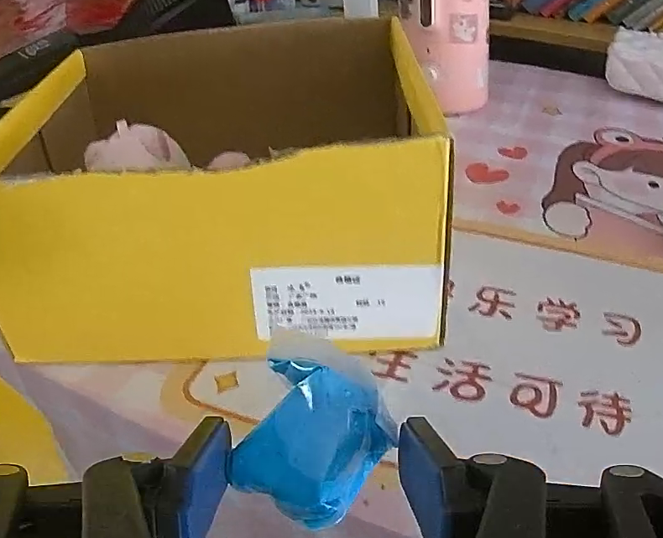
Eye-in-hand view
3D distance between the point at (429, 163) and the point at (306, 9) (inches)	28
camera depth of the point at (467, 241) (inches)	15
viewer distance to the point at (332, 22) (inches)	17
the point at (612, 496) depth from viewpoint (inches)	3
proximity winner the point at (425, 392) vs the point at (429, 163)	point at (429, 163)
